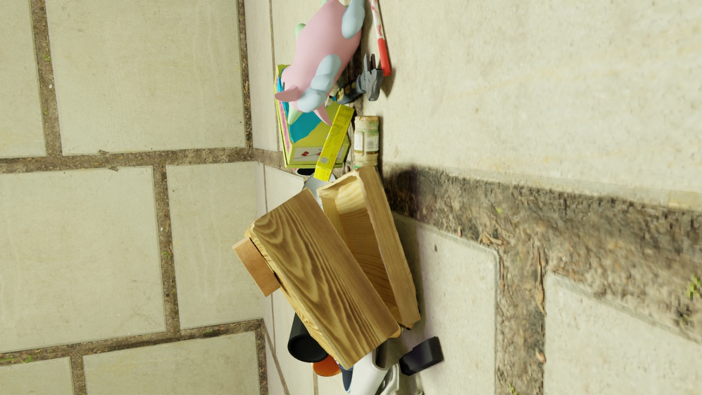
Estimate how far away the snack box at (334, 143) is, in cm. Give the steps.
Opposite edges: (347, 106), (320, 180)
True size ≈ 14.0 cm
Size in the image = sqrt((347 - 320)^2 + (180 - 106)^2) = 79 px
Focal length ≈ 500 px
Depth = focal length * true size / size in the image = 500 * 14.0 / 79 = 88.6 cm
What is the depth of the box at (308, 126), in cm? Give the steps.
Opposite edges: (286, 64), (302, 168)
True size ≈ 21.3 cm
Size in the image = sqrt((302 - 286)^2 + (168 - 64)^2) = 105 px
Depth = focal length * true size / size in the image = 500 * 21.3 / 105 = 101.4 cm
